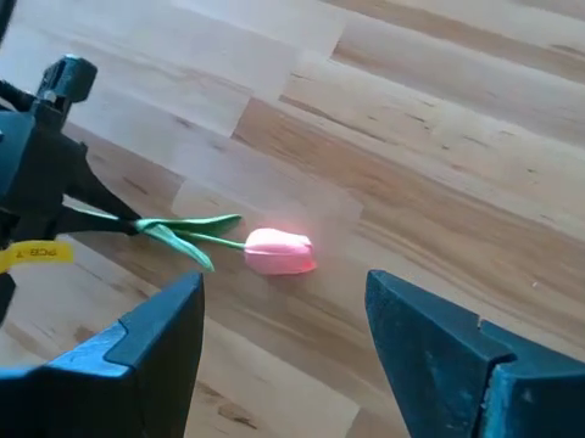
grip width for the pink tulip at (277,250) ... 3.1 centimeters.
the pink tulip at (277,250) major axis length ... 4.9 centimeters.
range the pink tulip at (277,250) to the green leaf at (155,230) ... 10.3 centimeters.
